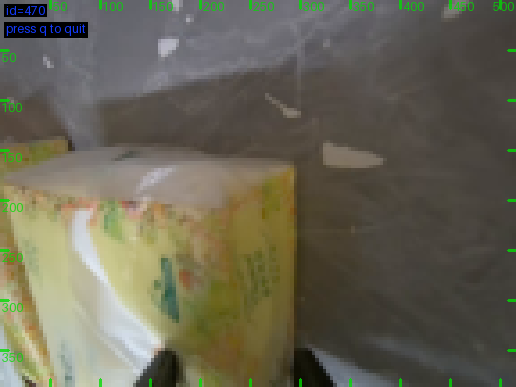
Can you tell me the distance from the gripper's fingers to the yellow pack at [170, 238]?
5.4 centimeters
